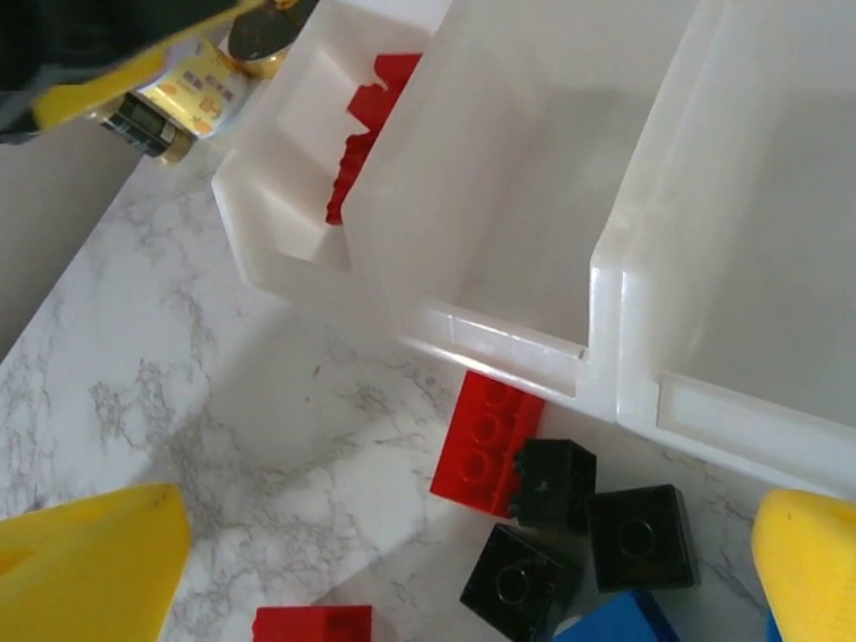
Lining the jaws up with the blue lego near (x=632, y=619) requires a translation of 0.050 m right and 0.095 m down.
In the photo, the marble near (x=156, y=370) is found to the left of the gripper.
The marble near (x=156, y=370) sits 0.405 m from the camera.
